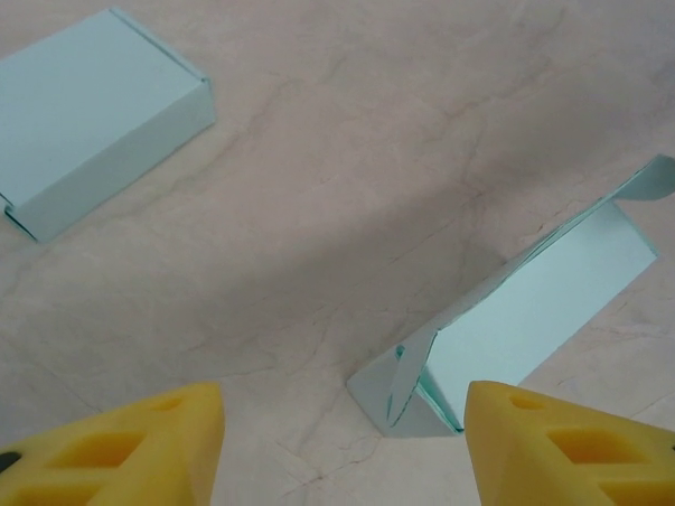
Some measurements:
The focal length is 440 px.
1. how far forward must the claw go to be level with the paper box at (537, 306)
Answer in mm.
97
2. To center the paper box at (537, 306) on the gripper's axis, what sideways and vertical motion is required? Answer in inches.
right: 3.5 / down: 1.7
